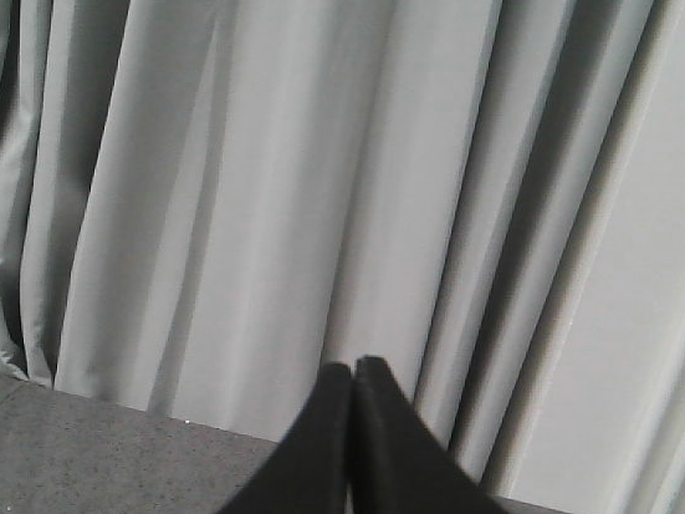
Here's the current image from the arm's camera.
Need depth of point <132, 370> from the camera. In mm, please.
721

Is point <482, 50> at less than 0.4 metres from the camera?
No.

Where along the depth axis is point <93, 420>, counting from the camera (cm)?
66.6

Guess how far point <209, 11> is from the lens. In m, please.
0.627

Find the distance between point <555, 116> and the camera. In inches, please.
25.0

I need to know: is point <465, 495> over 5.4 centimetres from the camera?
Yes.

